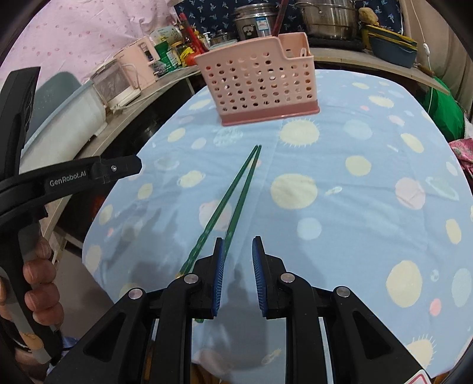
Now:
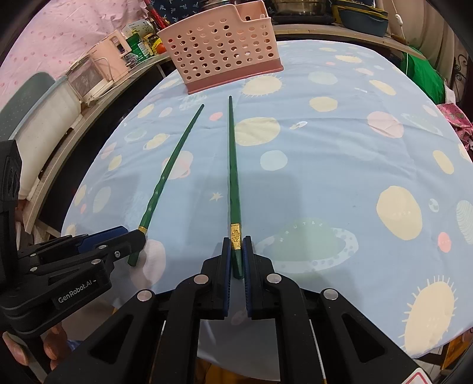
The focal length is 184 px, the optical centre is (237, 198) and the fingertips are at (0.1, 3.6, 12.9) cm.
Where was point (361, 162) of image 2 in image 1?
[382, 237]
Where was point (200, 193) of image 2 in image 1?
[240, 252]
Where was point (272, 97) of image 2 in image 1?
[310, 150]
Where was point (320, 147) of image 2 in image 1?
[351, 219]
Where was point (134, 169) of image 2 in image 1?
[168, 206]
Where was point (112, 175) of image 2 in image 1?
[142, 204]
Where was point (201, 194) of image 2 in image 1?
[241, 253]
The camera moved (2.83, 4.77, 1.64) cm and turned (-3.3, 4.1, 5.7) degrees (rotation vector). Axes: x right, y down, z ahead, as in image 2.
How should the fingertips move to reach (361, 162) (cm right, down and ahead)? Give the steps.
In image 1: (382, 237)
Lens distortion: too large to triangulate
Depth by eye ≈ 13.1 cm
Right of the camera ≈ 10.7 cm
Down from the camera ≈ -3.1 cm
Offset = (right, down, depth) - fingertips = (10.7, -3.1, 13.1) - (0.1, 3.6, 12.9) = (10.6, -6.7, 0.2) cm
Would closing now pinch that exact spot? no
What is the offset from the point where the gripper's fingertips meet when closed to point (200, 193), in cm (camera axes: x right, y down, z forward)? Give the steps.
In image 1: (240, 252)
Lens distortion: small
Corrected for the turn = (240, 252) rotated by (3.3, -4.1, -5.7) degrees = (232, 241)
Parallax in y = 241 - 193 = 48 px
Pixels from centre = 241 - 198 = 43 px
Depth = (focal length * move down - pixels from centre * move ahead) / parallax = (184 * 4.77 - 43 * 1.64) / 48 = (877.68 - 70.52) / 48 = 807.16 / 48 = 16.8 cm
Right of the camera = (x - centre x) * depth / focal length = (200 - 237) * 16.8 / 184 = -3.4 cm
Down from the camera = (y - centre y) * depth / focal length = (193 - 198) * 16.8 / 184 = -0.5 cm
Offset = (right, down, depth) - fingertips = (-3.4, -0.5, 16.8) - (0.1, 3.6, 12.9) = (-3.5, -4.1, 3.9) cm
Would closing now pinch that exact spot? no
